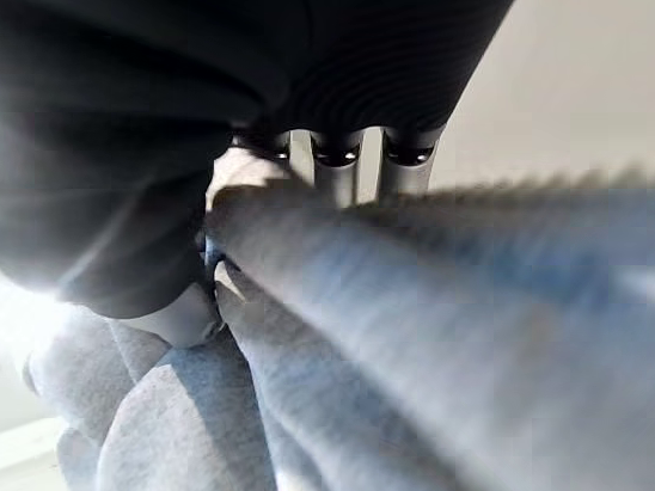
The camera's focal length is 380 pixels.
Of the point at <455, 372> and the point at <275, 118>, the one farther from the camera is the point at <275, 118>.
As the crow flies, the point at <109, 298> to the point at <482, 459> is 9.3 cm.
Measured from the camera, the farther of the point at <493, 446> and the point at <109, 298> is the point at <109, 298>.
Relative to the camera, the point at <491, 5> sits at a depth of 7.2 cm.
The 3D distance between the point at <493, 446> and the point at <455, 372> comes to 1.5 cm.
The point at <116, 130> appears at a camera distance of 6.7 cm.
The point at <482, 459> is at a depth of 7.4 cm.
